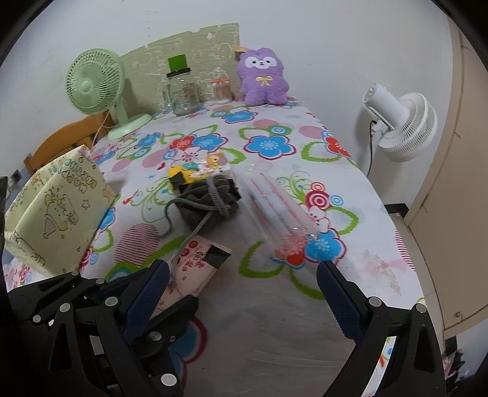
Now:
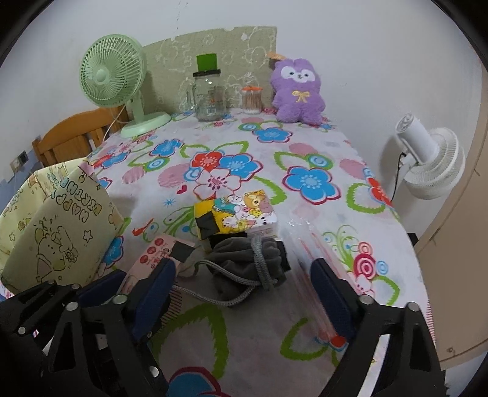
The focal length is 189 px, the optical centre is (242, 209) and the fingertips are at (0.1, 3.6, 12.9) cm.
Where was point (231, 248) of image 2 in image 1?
[192, 187]
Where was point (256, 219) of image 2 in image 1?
[214, 170]
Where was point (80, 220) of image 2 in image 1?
[80, 191]
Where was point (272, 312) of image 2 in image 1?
[231, 238]
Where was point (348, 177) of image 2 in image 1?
[305, 138]
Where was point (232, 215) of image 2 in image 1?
[197, 171]
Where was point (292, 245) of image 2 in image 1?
[245, 185]
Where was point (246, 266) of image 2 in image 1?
[203, 195]
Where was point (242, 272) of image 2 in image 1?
[200, 199]
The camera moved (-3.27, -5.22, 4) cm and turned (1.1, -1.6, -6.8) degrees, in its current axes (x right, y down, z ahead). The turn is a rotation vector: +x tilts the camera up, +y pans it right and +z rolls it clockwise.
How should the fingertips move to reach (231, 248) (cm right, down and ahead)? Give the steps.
Match in image 1: (192, 187)
Lens distortion: small
Without the rotation = (192, 187) rotated by (-1.1, 1.6, 6.8) degrees = (200, 185)
Shift in y = 185 - 248 = -63 px
Pixels from centre = 185 - 209 = -24 px
Depth = (focal length × move down - pixels from centre × move ahead) / shift = (189 × (-5.22) - (-24) × 4) / (-63) = (-986.58 - (-96)) / (-63) = -890.58 / (-63) = 14.1 cm
Right of the camera = (x - centre x) × depth / focal length = (231 - 242) × 14.1 / 189 = -0.8 cm
Down from the camera = (y - centre y) × depth / focal length = (248 - 209) × 14.1 / 189 = 2.9 cm
From the fingertips = (right, down, depth) - fingertips = (-0.8, 2.9, 14.1) - (0.1, 3.6, 12.9) = (-0.9, -0.7, 1.2) cm
Between the fingers? maybe
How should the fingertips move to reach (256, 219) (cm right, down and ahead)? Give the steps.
Match in image 1: (214, 170)
Lens distortion: small
Without the rotation = (214, 170) rotated by (-1.1, 1.6, 6.8) degrees = (224, 171)
Shift in y = 171 - 219 = -48 px
Pixels from centre = 171 - 209 = -38 px
Depth = (focal length × move down - pixels from centre × move ahead) / shift = (189 × (-5.22) - (-38) × 4) / (-48) = (-986.58 - (-152)) / (-48) = -834.58 / (-48) = 17.4 cm
Right of the camera = (x - centre x) × depth / focal length = (256 - 242) × 17.4 / 189 = 1.3 cm
Down from the camera = (y - centre y) × depth / focal length = (219 - 209) × 17.4 / 189 = 0.9 cm
From the fingertips = (right, down, depth) - fingertips = (1.3, 0.9, 17.4) - (0.1, 3.6, 12.9) = (1.2, -2.7, 4.5) cm
Between the fingers? no
